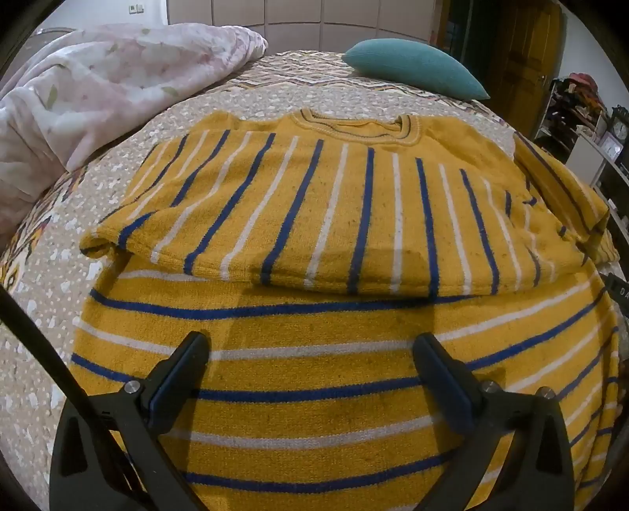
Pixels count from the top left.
In this image, the depth of point (218, 196) is roughly 14.1 cm.
In this image, the depth of point (504, 372) is roughly 8.3 cm.
In this image, the depth of point (206, 158) is roughly 16.3 cm.
In this image, the depth of point (258, 167) is roughly 15.8 cm.
In this image, the depth of point (199, 128) is roughly 19.2 cm.
